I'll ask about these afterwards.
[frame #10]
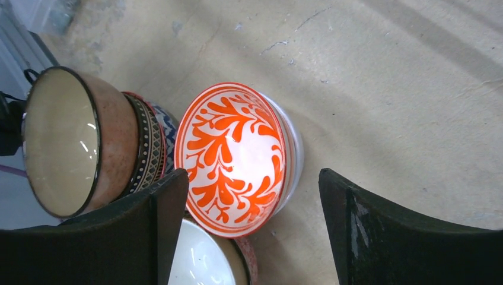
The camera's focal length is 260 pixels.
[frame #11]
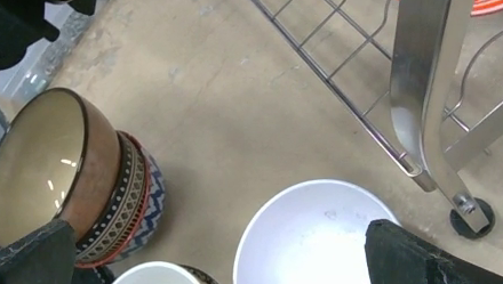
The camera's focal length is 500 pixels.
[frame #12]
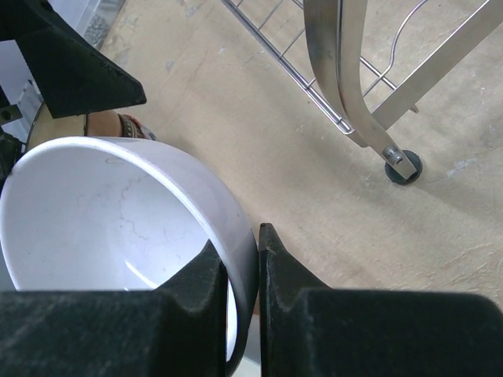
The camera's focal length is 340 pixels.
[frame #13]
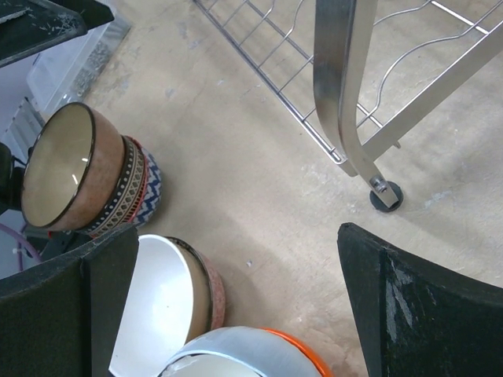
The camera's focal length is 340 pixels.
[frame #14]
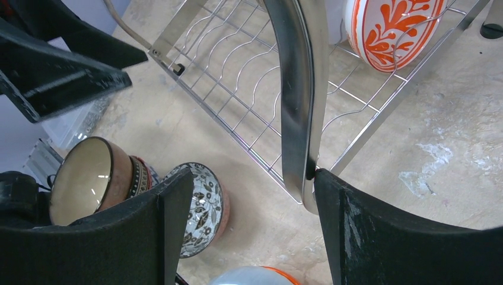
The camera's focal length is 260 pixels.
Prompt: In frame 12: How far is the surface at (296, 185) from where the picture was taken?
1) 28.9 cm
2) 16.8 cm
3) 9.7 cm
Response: 1

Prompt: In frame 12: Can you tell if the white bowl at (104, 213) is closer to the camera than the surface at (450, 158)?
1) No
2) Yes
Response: 2

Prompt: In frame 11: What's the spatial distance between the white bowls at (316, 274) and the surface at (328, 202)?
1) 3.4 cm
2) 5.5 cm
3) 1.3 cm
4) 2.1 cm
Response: 2

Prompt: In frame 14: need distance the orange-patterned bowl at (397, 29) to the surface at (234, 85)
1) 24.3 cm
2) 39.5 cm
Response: 1

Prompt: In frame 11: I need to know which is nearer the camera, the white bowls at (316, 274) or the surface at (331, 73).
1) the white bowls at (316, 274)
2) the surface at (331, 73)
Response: 1

